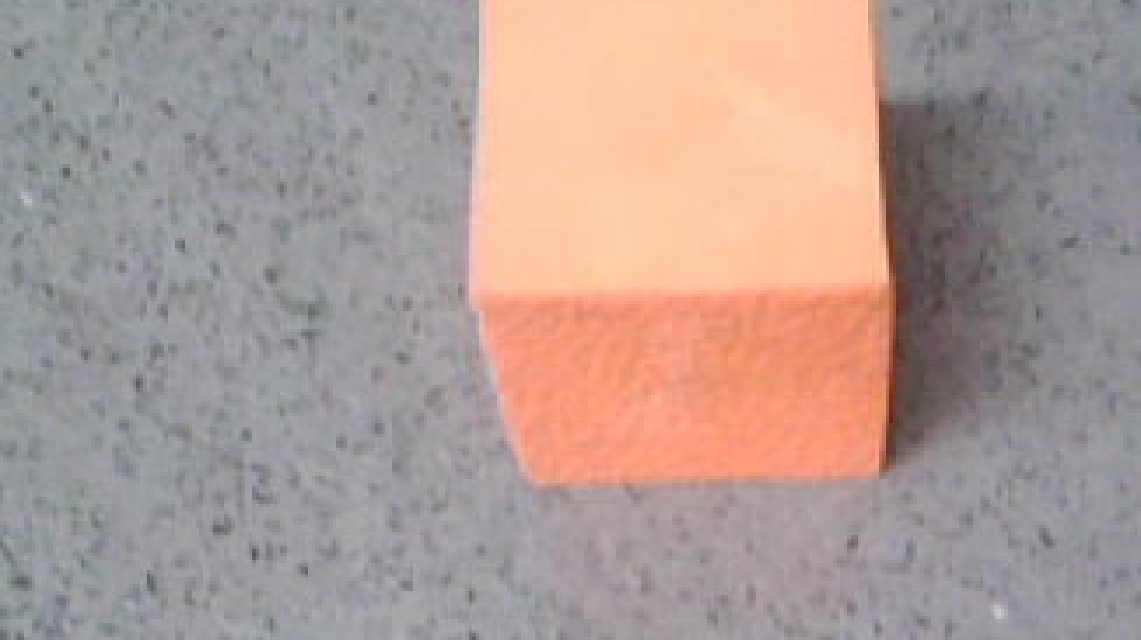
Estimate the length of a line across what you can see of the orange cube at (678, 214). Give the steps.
Actual size ≈ 5.7 cm
Opposite edges: (472, 219), (882, 210)
Apparent size = √((882 − 472)² + (219 − 210)²) = 410 px
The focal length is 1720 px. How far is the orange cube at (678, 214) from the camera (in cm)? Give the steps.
Distance = focal length × actual size ÷ apparent size = 1720 × 5.7 ÷ 410 = 23.9 cm
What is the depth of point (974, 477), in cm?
28.6
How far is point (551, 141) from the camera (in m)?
0.247
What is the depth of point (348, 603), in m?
0.275
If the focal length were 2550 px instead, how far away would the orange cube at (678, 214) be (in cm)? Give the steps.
Distance = focal length × actual size ÷ apparent size = 2550 × 5.7 ÷ 410 = 35.5 cm
